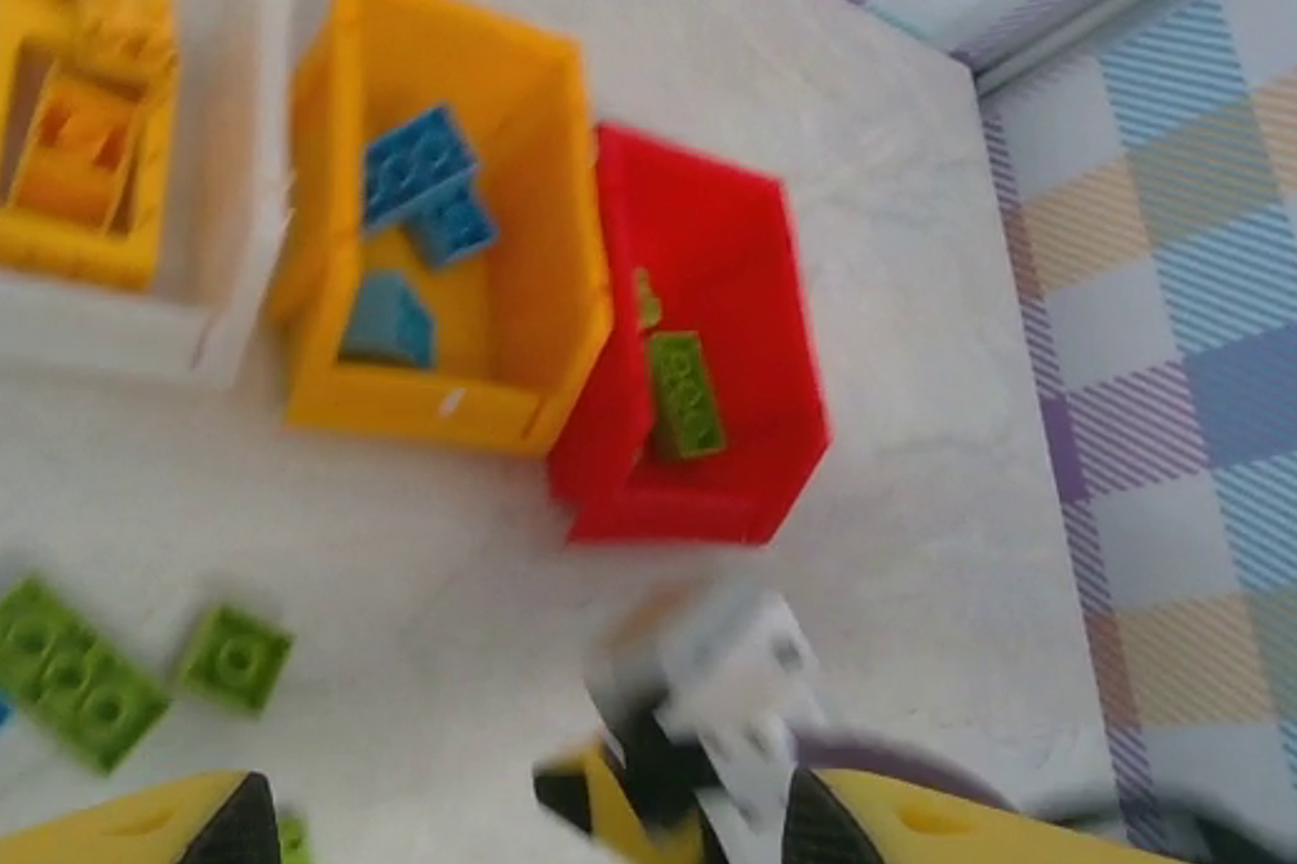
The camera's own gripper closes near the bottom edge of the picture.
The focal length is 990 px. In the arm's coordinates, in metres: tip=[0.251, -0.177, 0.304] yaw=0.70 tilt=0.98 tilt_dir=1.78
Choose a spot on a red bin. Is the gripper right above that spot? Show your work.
Red bin: pixel (702, 349)
Spot straight below the gripper: (18, 831)
Offset right in the picture ≈ 0.282 m
Offset up in the picture ≈ 0.232 m
Picture right, in the arm's axes = (cos(yaw), sin(yaw)) = (cos(0.70), sin(0.70)) = (0.765, 0.644)
Picture up, in the arm's axes = (-sin(yaw), cos(yaw)) = (-0.644, 0.765)
Move = offset right × picture right + offset up × picture up = 0.282 × (0.765, 0.644) + 0.232 × (-0.644, 0.765) = (0.066, 0.359) m
Goal = tip + move = (0.251, -0.177) + (0.066, 0.359) = (0.317, 0.182) m
Length of the move = √(0.066² + 0.359²) = 0.365 m
Lined up (within 0.02 m)? 0.365 ≥ 0.02, so no
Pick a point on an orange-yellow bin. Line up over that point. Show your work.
Orange-yellow bin: pixel (441, 224)
Spot straight below the gripper: (18, 831)
Offset right in the picture ≈ 0.127 m
Offset up in the picture ≈ 0.251 m
Picture right, in the arm's axes = (cos(yaw), sin(yaw)) = (cos(0.70), sin(0.70)) = (0.765, 0.644)
Picture up, in the arm's axes = (-sin(yaw), cos(yaw)) = (-0.644, 0.765)
Move = offset right × picture right + offset up × picture up = 0.127 × (0.765, 0.644) + 0.251 × (-0.644, 0.765) = (-0.064, 0.274) m
Goal = tip + move = (0.251, -0.177) + (-0.064, 0.274) = (0.187, 0.097) m
Length of the move = √((-0.064)² + 0.274²) = 0.281 m
Lined up to begin with (within 0.02 m)? 0.281 ≥ 0.02, so no
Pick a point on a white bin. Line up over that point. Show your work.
White bin: pixel (63, 96)
Spot straight below the gripper: (18, 831)
Offset right in the picture ≈ -0.032 m, after correcting for the viewing angle (in raw pixels, the point is right of the landing spot)
Offset up in the picture ≈ 0.237 m
Picture right, in the arm's axes = (cos(yaw), sin(yaw)) = (cos(0.70), sin(0.70)) = (0.765, 0.644)
Picture up, in the arm's axes = (-sin(yaw), cos(yaw)) = (-0.644, 0.765)
Move = offset right × picture right + offset up × picture up = -0.032 × (0.765, 0.644) + 0.237 × (-0.644, 0.765) = (-0.177, 0.161) m
Goal = tip + move = (0.251, -0.177) + (-0.177, 0.161) = (0.074, -0.016) m
Length of the move = √((-0.177)² + 0.161²) = 0.239 m
Lined up to begin with (within 0.02 m)? 0.239 ≥ 0.02, so no
